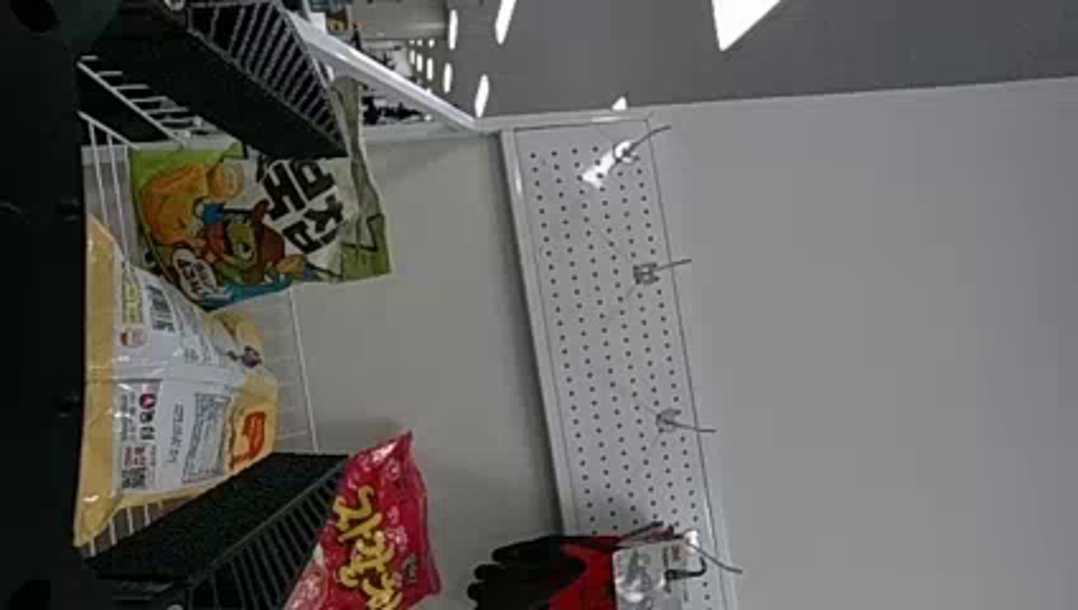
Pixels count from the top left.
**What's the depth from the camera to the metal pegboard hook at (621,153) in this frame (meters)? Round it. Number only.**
0.66

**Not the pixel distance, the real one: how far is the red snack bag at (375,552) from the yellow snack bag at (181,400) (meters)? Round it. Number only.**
0.27

